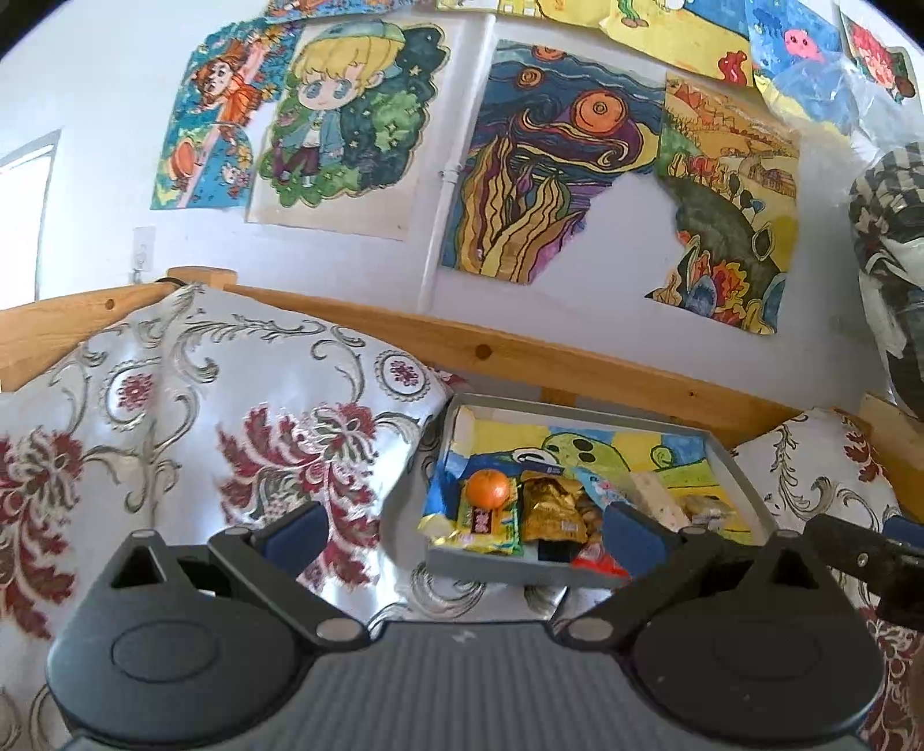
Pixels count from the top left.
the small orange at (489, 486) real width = 3.8 cm
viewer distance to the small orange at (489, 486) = 35.8 cm
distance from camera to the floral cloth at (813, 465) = 37.9 cm
